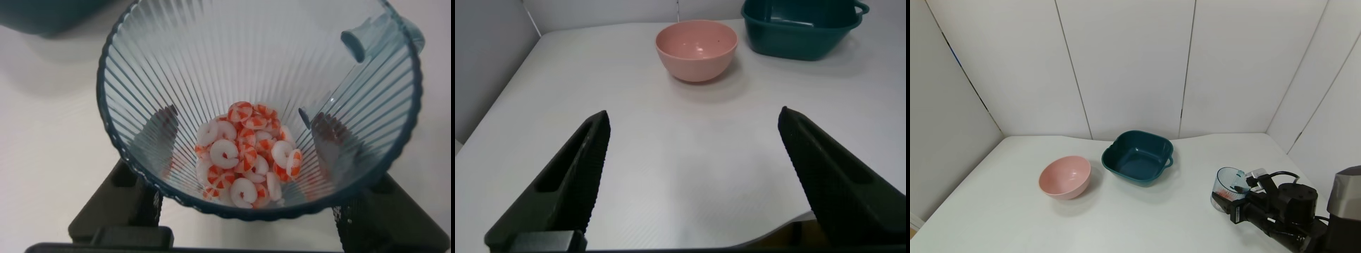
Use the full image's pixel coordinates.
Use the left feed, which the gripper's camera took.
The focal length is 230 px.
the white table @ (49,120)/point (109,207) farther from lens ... The white table @ (49,120)
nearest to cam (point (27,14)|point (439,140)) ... Point (439,140)
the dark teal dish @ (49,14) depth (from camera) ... 197 mm
